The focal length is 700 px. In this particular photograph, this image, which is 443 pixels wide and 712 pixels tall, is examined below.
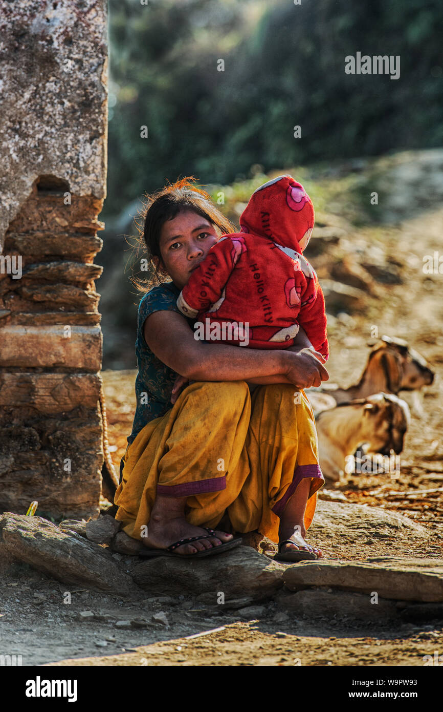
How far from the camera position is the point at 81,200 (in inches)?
112

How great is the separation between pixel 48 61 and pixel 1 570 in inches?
75.4

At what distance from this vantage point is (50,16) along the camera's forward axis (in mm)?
2760

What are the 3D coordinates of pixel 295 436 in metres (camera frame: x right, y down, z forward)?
(0.24, 0.26, 2.26)

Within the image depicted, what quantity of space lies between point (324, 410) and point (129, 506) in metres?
1.97

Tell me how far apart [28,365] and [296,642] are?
1.60 m

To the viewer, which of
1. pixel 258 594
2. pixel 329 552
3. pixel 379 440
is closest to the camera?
pixel 258 594

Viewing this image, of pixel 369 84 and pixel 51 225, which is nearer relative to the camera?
pixel 51 225

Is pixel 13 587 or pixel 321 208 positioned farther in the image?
pixel 321 208

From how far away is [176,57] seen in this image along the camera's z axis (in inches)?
727

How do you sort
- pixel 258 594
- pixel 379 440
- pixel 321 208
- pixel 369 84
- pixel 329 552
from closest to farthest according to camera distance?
pixel 258 594 → pixel 329 552 → pixel 379 440 → pixel 321 208 → pixel 369 84

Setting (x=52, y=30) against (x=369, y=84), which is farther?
(x=369, y=84)

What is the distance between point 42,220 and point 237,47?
630 inches

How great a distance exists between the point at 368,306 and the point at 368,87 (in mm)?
8730

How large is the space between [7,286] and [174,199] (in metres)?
0.86

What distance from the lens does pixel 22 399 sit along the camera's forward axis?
2.89 m

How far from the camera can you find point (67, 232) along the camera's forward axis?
289 centimetres

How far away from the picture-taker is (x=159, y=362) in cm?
244

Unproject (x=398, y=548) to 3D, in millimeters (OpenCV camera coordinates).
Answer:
(655, 710, 2604)

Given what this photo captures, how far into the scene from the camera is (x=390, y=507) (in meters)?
3.39

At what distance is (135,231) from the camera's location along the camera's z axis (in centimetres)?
825

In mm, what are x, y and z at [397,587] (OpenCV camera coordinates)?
(496, 653, 1991)

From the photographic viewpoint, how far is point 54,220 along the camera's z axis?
9.39 feet
